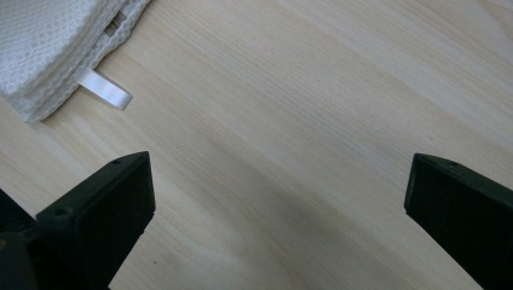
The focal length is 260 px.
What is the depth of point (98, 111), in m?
0.157
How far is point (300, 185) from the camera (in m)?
0.143
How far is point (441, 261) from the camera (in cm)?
13.2
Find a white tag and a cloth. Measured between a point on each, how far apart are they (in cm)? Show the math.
White tag: pixel (104, 88), depth ≈ 15.6 cm
Cloth: pixel (49, 41), depth ≈ 14.1 cm
Difference in the image plane ≈ 3.1 cm
Depth difference = 15.6 - 14.1 = 1.5 cm
Distance = √(difference in the image plane² + depth difference²) = √(3.1² + 1.5²) = 3.4 cm
